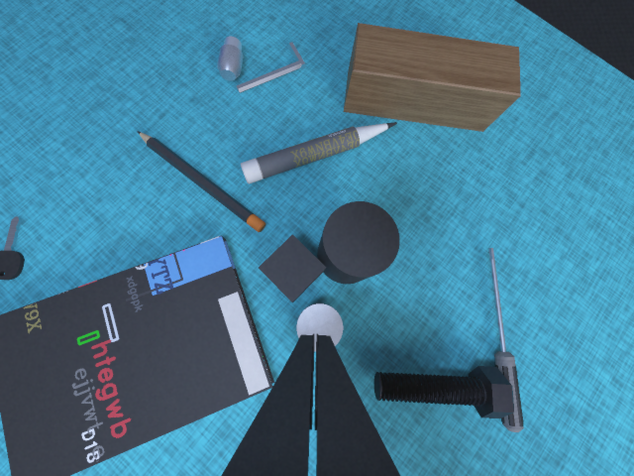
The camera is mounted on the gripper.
Estimate how far the screwdriver located at (506, 359) lies from the bolt located at (451, 390) in the physical scene.

0.056 meters.

What's the front-to-back distance from the book located at (126, 360) to the pencil located at (204, 182), relative to the camera?

0.038 meters.

What's the depth of the bolt located at (451, 390) in this frame?

0.217 meters.

